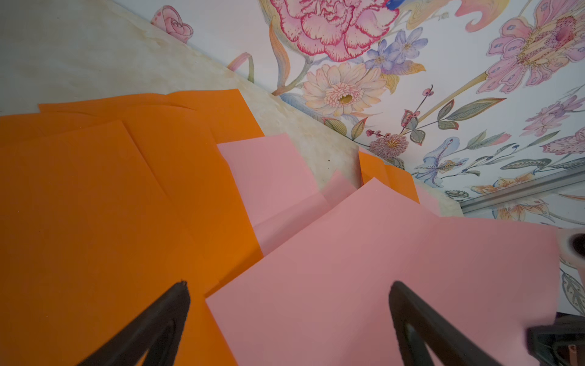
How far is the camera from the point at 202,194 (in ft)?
0.70

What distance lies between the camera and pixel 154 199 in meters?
0.19

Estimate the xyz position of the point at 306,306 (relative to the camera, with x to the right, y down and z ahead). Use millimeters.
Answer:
(17, 120, 206)

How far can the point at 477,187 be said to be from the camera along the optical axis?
0.62 m

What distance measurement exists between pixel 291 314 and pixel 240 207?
0.11m

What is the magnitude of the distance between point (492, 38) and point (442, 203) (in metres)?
0.43

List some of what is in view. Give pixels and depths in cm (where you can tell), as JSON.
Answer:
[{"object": "pink sheet", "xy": [380, 269]}, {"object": "orange sheet", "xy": [95, 206], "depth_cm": 16.3}]

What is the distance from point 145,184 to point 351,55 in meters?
0.30

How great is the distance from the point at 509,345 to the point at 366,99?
0.33m

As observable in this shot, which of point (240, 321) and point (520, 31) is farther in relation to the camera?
point (520, 31)

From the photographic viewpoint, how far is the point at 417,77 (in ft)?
1.07

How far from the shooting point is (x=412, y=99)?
0.36 m

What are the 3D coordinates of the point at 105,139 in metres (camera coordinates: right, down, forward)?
(-0.161, -0.032, 0.179)

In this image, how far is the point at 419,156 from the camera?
0.50 m

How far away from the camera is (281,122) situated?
0.34 metres

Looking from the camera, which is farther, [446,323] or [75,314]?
[75,314]

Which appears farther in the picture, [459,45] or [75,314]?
[459,45]

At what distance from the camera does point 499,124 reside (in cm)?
41.0
